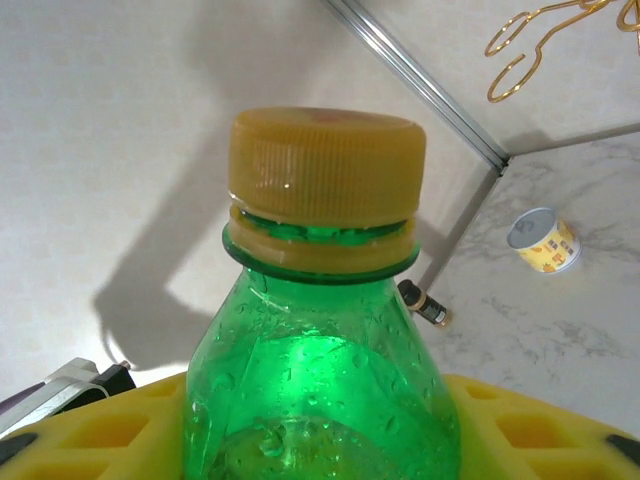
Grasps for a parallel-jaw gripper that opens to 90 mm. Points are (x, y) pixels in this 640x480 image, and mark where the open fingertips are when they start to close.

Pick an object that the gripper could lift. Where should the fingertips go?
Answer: [[518, 261], [571, 219]]

